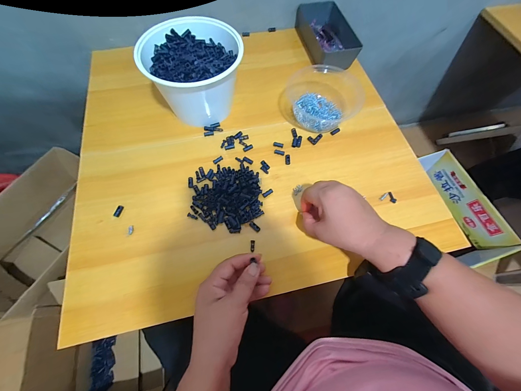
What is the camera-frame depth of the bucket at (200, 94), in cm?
41.1
